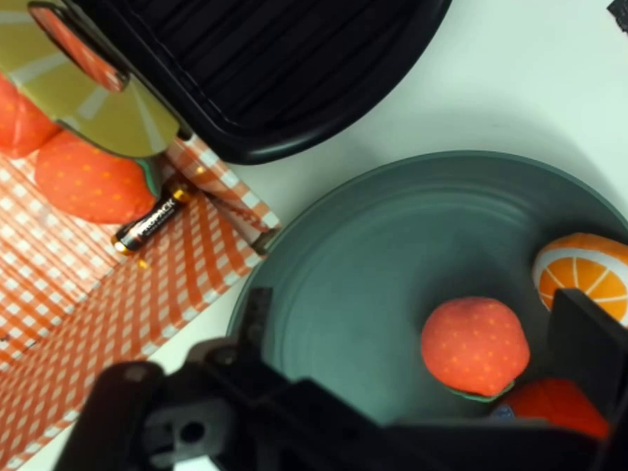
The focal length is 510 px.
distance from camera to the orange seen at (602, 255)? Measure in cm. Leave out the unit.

26.4

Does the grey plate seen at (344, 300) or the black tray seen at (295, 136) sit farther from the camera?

grey plate

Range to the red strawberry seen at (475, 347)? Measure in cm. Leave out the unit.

26.2

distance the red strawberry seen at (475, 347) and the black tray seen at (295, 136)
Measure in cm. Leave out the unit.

14.1

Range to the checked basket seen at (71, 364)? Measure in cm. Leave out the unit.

23.1

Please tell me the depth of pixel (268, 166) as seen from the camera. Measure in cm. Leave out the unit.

28.2

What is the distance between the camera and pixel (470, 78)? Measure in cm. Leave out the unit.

28.0

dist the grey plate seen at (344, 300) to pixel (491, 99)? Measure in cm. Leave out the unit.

14.0

